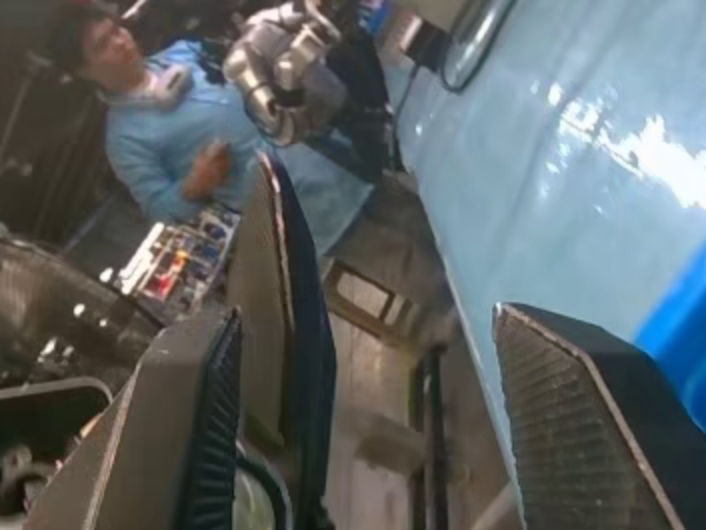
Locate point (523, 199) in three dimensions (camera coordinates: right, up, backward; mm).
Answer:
(106, 42, -510)

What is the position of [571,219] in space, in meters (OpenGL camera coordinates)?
(0.114, 0.025, -0.431)

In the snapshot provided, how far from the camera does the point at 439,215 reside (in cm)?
69.7

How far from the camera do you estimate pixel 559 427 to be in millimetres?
88

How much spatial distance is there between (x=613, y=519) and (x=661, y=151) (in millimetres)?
328

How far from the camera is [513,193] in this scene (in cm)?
53.5

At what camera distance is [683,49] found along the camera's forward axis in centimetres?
40.0

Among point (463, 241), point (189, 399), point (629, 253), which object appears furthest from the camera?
point (463, 241)

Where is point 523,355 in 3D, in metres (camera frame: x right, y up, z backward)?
(0.020, -0.011, -0.099)

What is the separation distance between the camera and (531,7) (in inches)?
27.93

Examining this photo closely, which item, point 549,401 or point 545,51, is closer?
point 549,401

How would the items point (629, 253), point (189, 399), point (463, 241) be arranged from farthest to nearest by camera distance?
point (463, 241), point (629, 253), point (189, 399)

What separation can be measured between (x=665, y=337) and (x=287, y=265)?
3.92 inches

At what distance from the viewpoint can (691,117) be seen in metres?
0.361

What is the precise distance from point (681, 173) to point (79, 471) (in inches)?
12.87

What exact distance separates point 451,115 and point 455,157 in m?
0.116

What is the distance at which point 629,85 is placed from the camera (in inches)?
17.34

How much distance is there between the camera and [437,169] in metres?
0.783

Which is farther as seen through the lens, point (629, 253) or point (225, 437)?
point (629, 253)

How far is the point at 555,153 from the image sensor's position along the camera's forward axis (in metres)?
0.495

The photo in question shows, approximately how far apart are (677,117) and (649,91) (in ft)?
0.159

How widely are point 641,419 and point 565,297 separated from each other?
326mm

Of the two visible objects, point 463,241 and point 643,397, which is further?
point 463,241
